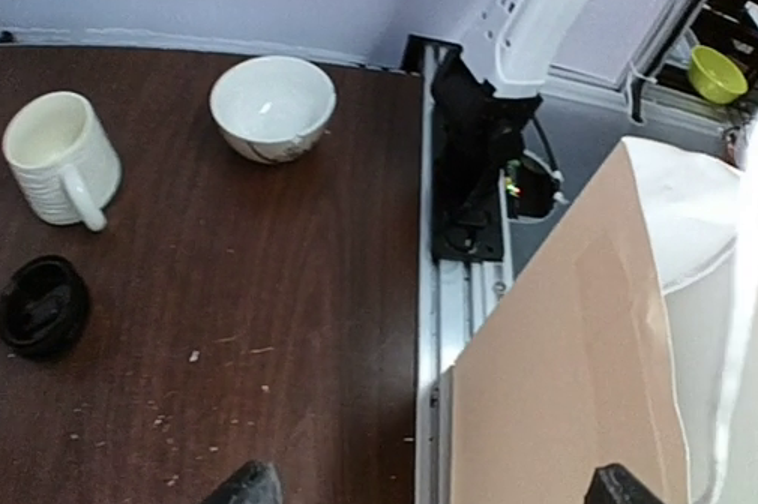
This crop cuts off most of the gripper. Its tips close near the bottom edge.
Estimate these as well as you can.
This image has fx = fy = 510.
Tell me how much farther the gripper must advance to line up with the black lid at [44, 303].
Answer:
0.218 m in the pointing direction.
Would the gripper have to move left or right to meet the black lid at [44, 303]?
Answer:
Looks like left.
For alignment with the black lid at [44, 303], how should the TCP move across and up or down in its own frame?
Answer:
Move the gripper 0.329 m left and 0.108 m down.
